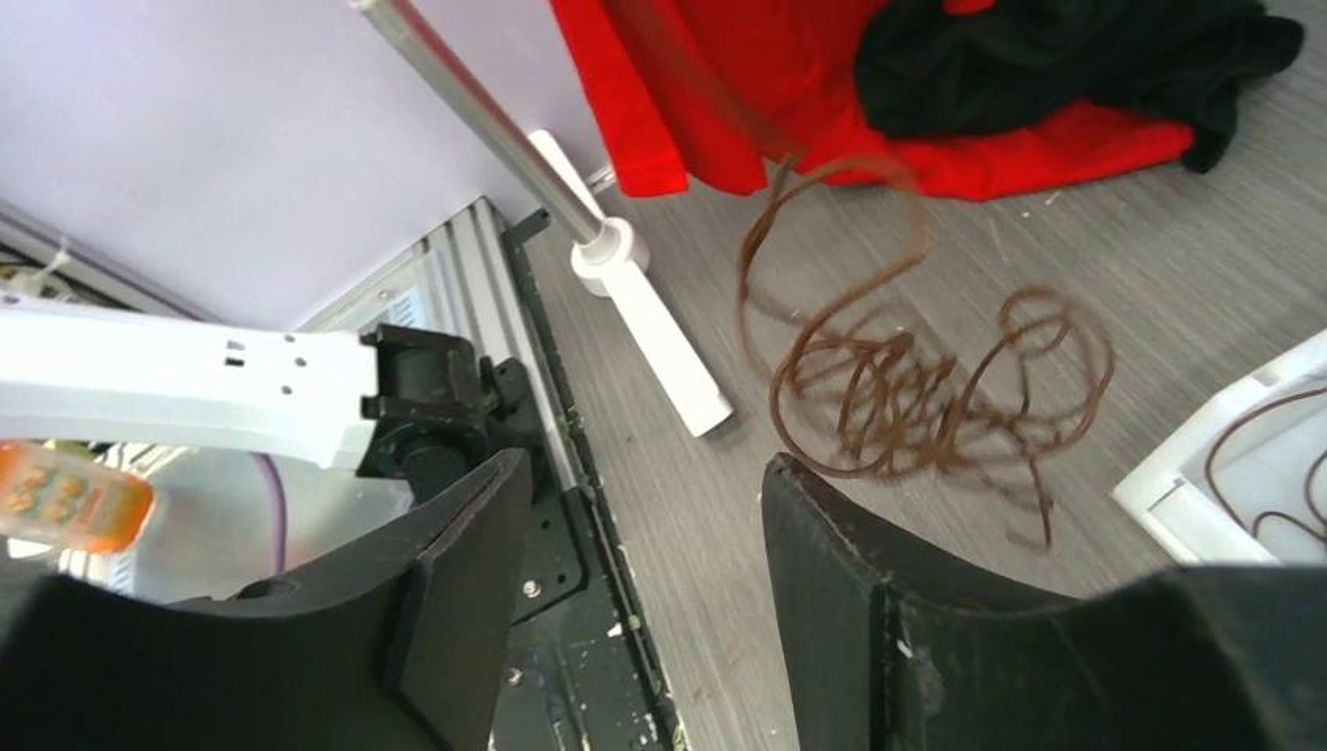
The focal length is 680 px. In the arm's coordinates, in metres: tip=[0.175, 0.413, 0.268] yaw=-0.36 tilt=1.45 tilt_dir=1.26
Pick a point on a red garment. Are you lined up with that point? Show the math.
Red garment: pixel (772, 46)
Going straight down, the gripper lands at: (855, 657)
Offset right in the picture: about 0.030 m (measured parallel to the ground, though from here the point appears left of the landing spot)
Offset up in the picture: about 0.298 m
Picture right, in the arm's axes = (cos(yaw), sin(yaw)) = (cos(-0.36), sin(-0.36)) = (0.936, -0.352)
Picture up, in the arm's axes = (-sin(yaw), cos(yaw)) = (0.352, 0.936)
Move = offset right * picture right + offset up * picture up = 0.030 * (0.936, -0.352) + 0.298 * (0.352, 0.936) = (0.133, 0.268) m
Target = tip + move = (0.175, 0.413) + (0.133, 0.268) = (0.308, 0.681) m
Length of the move = sqrt(0.133^2 + 0.268^2) = 0.299 m
Lined up (within 0.02 m)? 0.299 >= 0.02, so no
